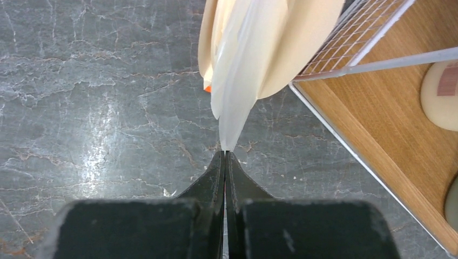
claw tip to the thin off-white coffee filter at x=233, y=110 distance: 3.2 cm.
